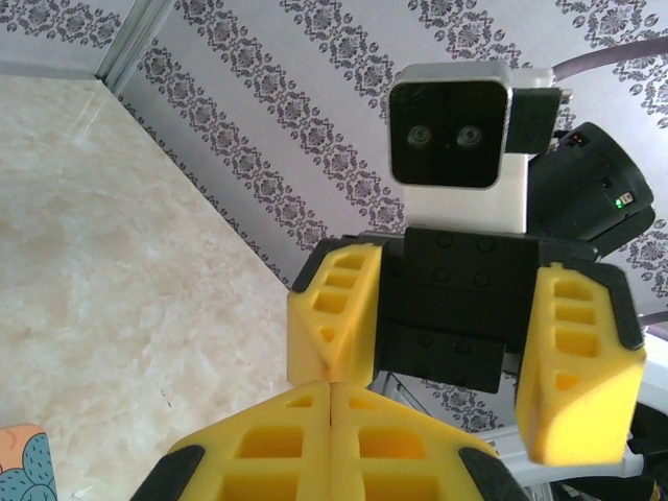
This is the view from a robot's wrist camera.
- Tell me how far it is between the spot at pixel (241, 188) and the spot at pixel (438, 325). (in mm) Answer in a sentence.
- Going straight from the spot at pixel (241, 188) to the spot at pixel (438, 325) covers 649mm.
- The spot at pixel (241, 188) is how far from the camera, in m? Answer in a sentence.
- Relative to the camera, the spot at pixel (241, 188) sits at a depth of 0.774m.
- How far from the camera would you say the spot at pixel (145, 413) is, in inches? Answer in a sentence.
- The spot at pixel (145, 413) has a depth from the camera of 16.4in.
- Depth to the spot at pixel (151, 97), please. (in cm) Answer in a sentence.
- From the viewpoint of this photo, the spot at pixel (151, 97) is 77.1cm away.
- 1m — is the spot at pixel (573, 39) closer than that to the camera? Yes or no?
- yes
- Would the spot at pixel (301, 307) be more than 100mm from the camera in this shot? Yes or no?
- yes
